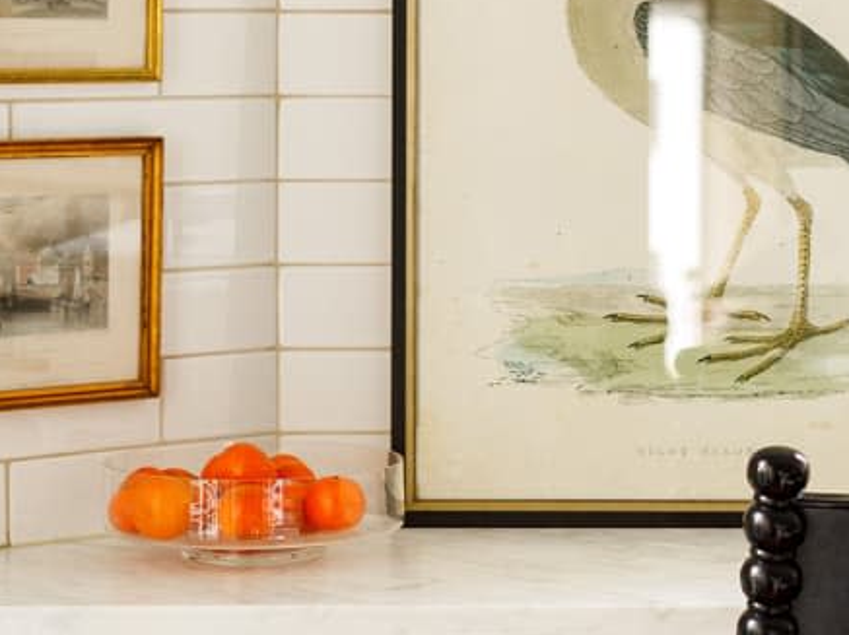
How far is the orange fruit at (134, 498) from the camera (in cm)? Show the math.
Edges: (142, 466), (142, 540)
Actual size ≈ 7.1 cm
Size in the image = 540 - 466 = 74 px
Focal length ≈ 2230 px
Depth = focal length × actual size / size in the image = 2230 × 7.1 / 74 = 214.0 cm
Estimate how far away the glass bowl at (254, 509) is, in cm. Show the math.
Edges: (108, 516), (366, 490)
Actual size ≈ 24.4 cm
Size in the image = √((366 - 108)² + (516 - 490)²) = 259 px
Depth = focal length × actual size / size in the image = 2230 × 24.4 / 259 = 210.1 cm
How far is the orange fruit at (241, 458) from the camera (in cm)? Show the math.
Edges: (202, 466), (273, 465)
Actual size ≈ 6.7 cm
Size in the image = √((273 - 202)² + (466 - 465)²) = 71 px
Depth = focal length × actual size / size in the image = 2230 × 6.7 / 71 = 210.4 cm
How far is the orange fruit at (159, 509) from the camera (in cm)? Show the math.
Edges: (112, 502), (196, 502)
Actual size ≈ 8.0 cm
Size in the image = 196 - 112 = 84 px
Depth = focal length × actual size / size in the image = 2230 × 8.0 / 84 = 212.4 cm
